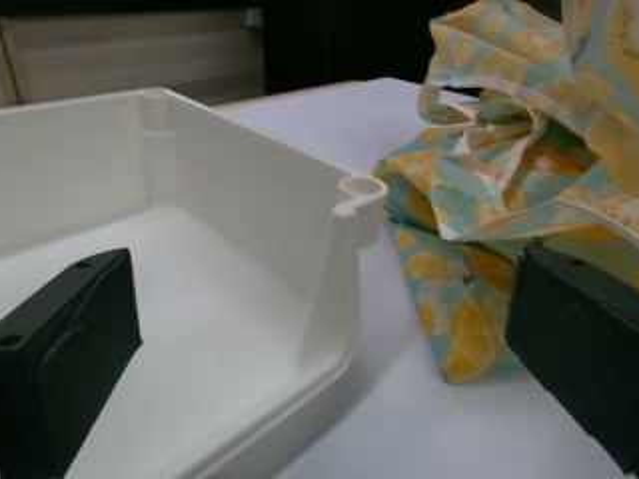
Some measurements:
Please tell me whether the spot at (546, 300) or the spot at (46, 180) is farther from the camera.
spot at (46, 180)
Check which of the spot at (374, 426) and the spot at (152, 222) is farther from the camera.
spot at (152, 222)
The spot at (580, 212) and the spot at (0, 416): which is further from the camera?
spot at (580, 212)
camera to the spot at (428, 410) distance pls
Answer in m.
0.195
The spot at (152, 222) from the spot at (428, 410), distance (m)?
0.211
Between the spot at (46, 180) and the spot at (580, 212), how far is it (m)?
0.281
